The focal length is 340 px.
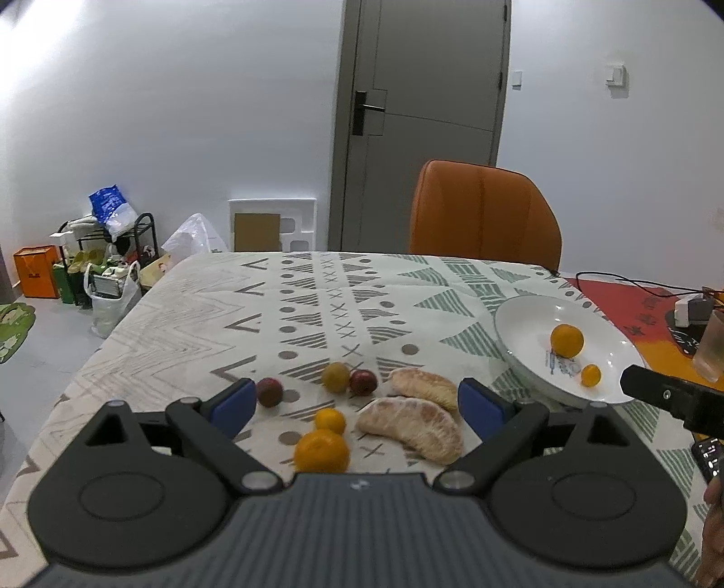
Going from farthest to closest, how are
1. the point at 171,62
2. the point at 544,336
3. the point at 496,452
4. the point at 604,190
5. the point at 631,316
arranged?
the point at 171,62 > the point at 604,190 > the point at 631,316 > the point at 544,336 > the point at 496,452

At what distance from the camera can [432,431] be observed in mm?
248

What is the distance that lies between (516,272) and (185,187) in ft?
5.459

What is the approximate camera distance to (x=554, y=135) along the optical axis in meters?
1.149

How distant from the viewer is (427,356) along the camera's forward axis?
1.141ft

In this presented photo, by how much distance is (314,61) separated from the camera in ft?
4.368

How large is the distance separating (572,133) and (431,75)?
784mm

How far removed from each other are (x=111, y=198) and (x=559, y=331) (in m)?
1.986

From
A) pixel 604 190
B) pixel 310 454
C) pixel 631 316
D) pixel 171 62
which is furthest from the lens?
pixel 171 62

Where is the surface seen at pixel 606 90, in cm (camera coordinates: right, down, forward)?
(89.1, -76.5, 77.9)

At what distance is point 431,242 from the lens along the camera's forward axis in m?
0.756

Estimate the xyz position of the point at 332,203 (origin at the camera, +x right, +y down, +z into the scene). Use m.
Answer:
(-0.140, -0.515, 1.703)

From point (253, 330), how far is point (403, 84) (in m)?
1.591

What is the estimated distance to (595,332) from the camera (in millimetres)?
370

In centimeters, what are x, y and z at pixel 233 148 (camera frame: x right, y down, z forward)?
(-64.3, -78.5, 150.3)

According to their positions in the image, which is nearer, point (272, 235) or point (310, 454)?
point (310, 454)

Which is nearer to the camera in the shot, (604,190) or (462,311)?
(462,311)

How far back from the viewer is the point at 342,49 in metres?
1.310

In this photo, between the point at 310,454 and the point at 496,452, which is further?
the point at 310,454

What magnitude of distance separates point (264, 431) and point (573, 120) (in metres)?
1.468

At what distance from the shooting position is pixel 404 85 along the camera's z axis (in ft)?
4.703

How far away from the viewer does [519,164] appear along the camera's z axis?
145.3 cm

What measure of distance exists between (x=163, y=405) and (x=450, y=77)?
1.835m
